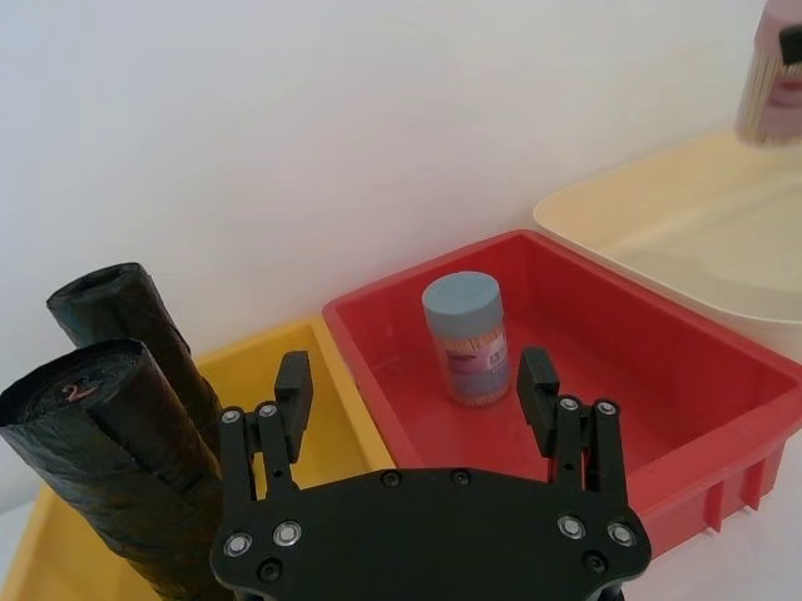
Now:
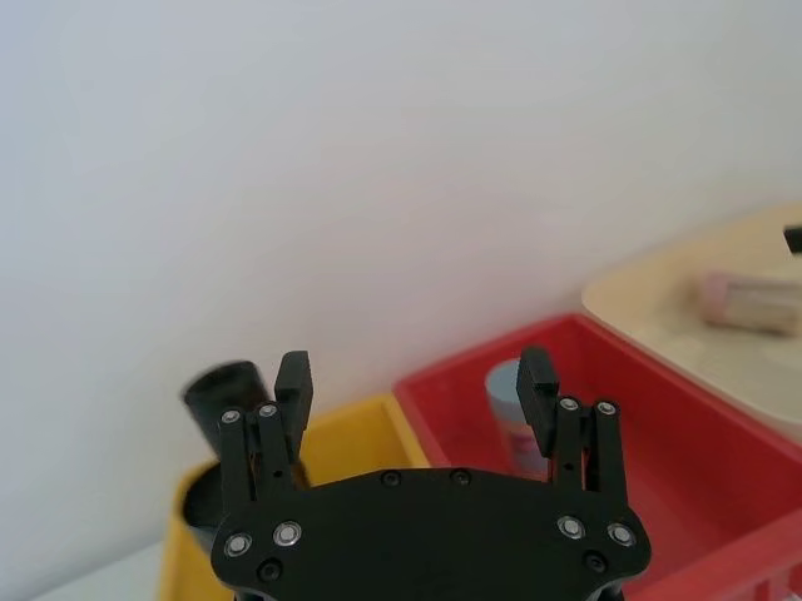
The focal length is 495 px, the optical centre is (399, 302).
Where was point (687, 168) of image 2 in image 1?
[645, 78]
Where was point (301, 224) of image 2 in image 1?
[204, 109]
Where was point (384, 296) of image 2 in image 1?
[309, 203]
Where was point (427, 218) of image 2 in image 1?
[359, 113]
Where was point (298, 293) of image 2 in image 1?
[206, 195]
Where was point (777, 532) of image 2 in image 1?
[736, 431]
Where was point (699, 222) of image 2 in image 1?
[656, 141]
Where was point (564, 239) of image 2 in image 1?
[513, 150]
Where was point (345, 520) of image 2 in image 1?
on the gripper
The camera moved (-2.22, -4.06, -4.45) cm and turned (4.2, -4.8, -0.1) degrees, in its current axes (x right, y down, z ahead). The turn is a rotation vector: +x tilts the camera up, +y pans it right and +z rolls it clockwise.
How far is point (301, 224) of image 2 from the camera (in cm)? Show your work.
In image 1: (204, 109)
Lens distortion: small
Without the rotation = (204, 109) rotated by (-4.2, 4.8, 0.1) degrees = (255, 154)
Disparity in y = 154 - 224 = -70 px
Pixels from centre = 154 - 302 = -148 px
Depth = (focal length * move down - pixels from centre * move ahead) / disparity = (495 * (-4.06) - (-148) * (-4.45)) / (-70) = (-2009.7 - 658.6) / (-70) = -2668.3 / (-70) = 38.1 cm
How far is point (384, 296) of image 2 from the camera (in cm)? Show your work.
In image 1: (309, 203)
Lens distortion: small
Without the rotation = (309, 203) rotated by (-4.2, 4.8, 0.1) degrees = (352, 241)
Disparity in y = 241 - 296 = -55 px
Pixels from centre = 241 - 302 = -61 px
Depth = (focal length * move down - pixels from centre * move ahead) / disparity = (495 * (-4.06) - (-61) * (-4.45)) / (-55) = (-2009.7 - 271.45) / (-55) = -2281.15 / (-55) = 41.5 cm
